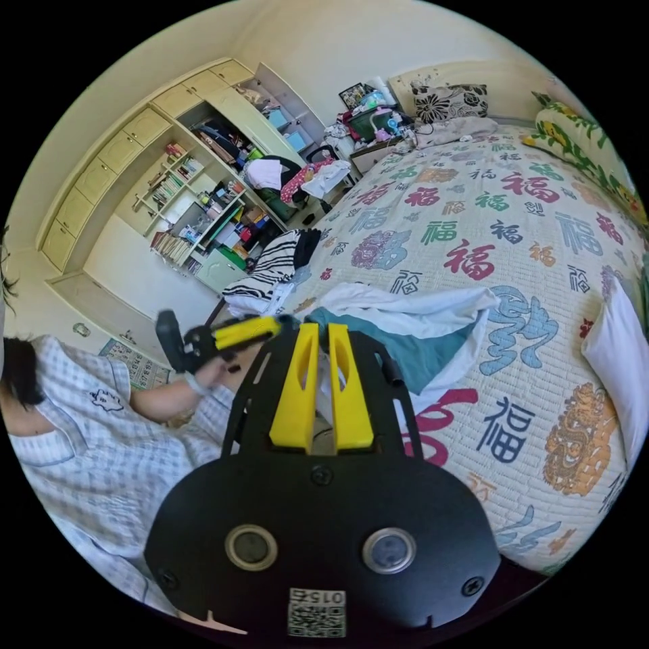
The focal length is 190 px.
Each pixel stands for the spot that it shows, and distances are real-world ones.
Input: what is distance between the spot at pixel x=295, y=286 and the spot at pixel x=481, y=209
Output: roughly 69.0 cm
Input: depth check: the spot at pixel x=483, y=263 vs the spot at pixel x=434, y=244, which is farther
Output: the spot at pixel x=434, y=244
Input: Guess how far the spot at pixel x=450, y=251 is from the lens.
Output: roughly 38.3 cm
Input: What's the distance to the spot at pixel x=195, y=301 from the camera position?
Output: roughly 250.8 cm
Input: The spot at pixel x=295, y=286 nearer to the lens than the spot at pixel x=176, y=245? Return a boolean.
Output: true
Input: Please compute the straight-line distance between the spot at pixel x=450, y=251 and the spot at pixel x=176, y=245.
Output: roughly 259.4 cm
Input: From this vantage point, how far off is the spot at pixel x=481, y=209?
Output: roughly 37.3 cm
